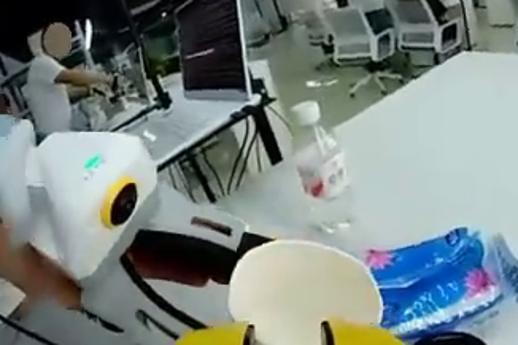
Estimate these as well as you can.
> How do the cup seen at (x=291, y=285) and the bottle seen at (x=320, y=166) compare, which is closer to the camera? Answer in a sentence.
Of the cup seen at (x=291, y=285) and the bottle seen at (x=320, y=166), the lower depth value goes to the cup.
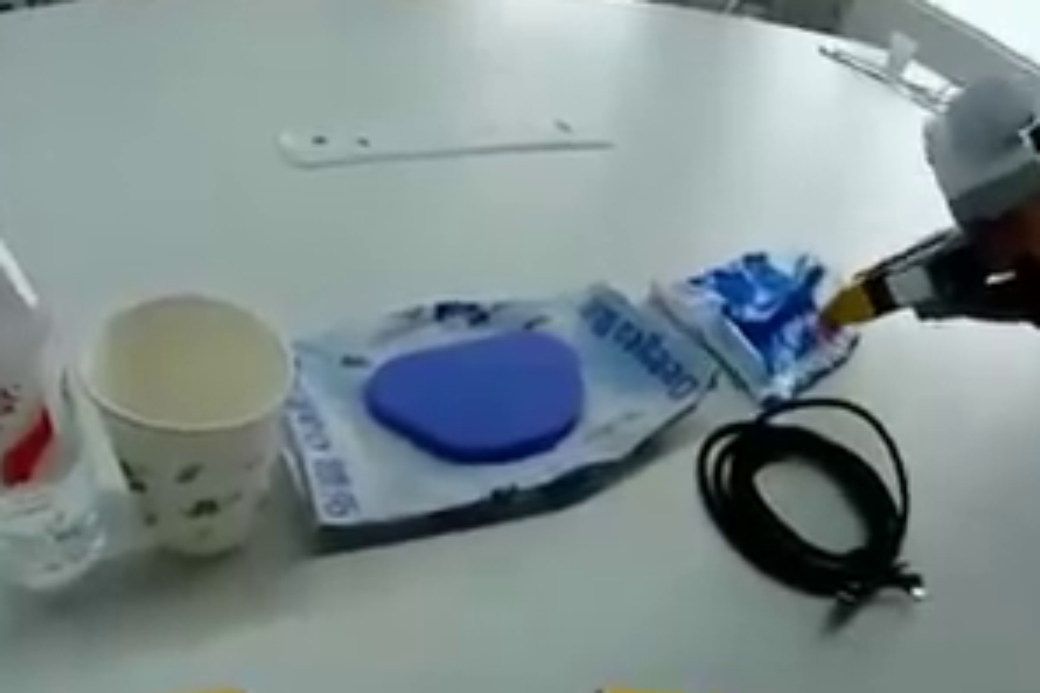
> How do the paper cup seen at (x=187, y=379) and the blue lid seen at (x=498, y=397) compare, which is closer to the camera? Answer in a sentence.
Of the paper cup seen at (x=187, y=379) and the blue lid seen at (x=498, y=397), the lower depth value goes to the paper cup.
